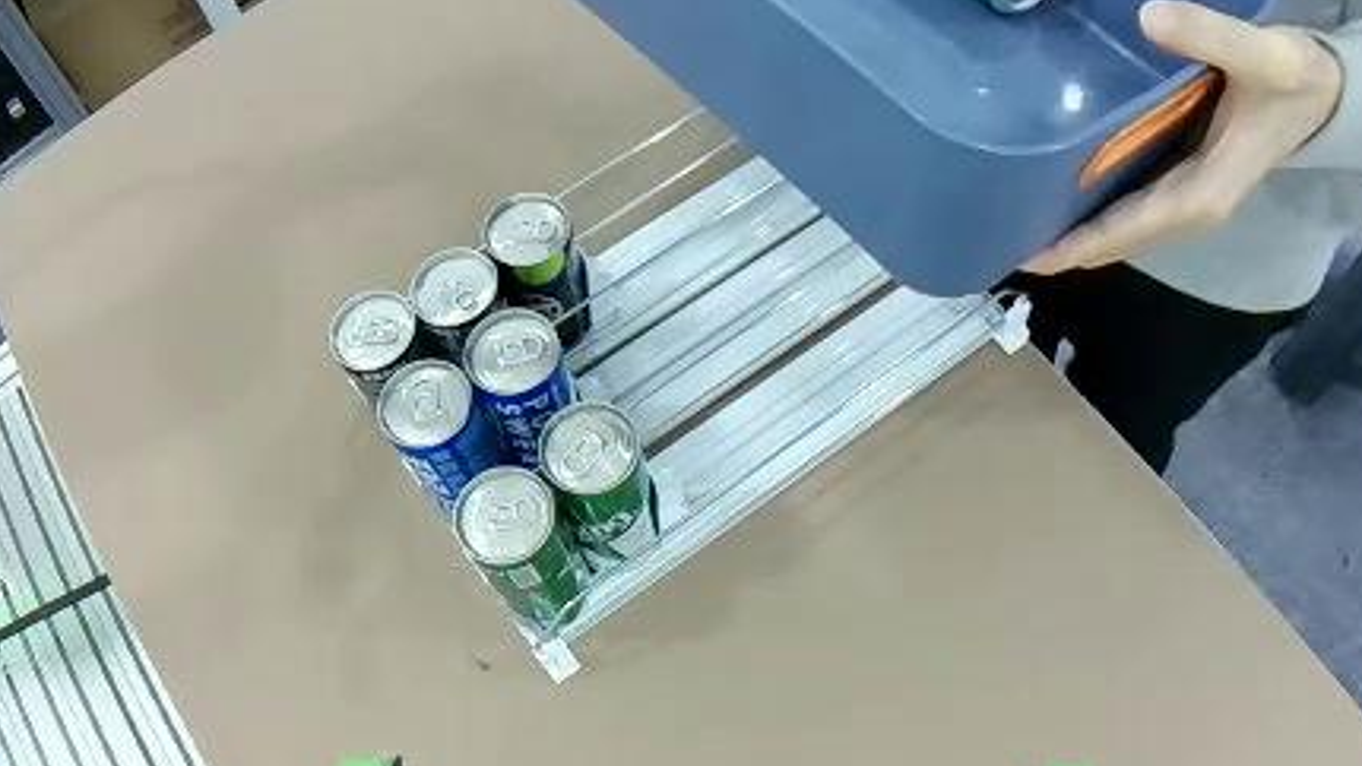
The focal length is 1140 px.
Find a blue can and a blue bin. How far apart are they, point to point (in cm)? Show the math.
Blue can: at (514, 359), depth ≈ 59.5 cm
Blue bin: at (948, 169), depth ≈ 39.2 cm
Offset in the image plane ≈ 19.3 cm
Depth offset = 59.5 − 39.2 = 20.3 cm
Distance = √(offset in the image plane² + depth offset²) = √(19.3² + 20.3²) = 28.0 cm
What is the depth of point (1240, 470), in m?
1.660
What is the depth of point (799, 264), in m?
0.765
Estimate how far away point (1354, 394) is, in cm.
169.8
